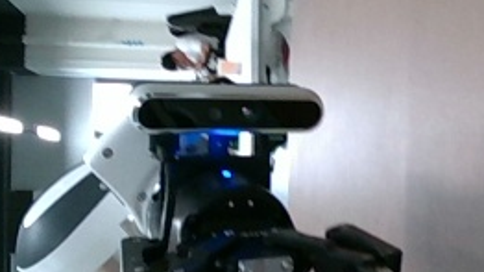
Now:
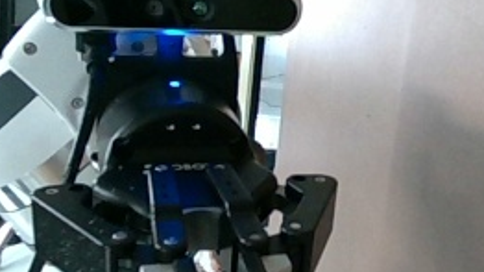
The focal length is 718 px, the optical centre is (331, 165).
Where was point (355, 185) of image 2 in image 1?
out of view
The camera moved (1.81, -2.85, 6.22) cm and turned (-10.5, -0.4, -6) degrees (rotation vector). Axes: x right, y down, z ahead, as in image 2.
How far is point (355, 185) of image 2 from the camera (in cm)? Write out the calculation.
Match in image 1: out of view, so can't triangulate
Depth: about 73.8 cm
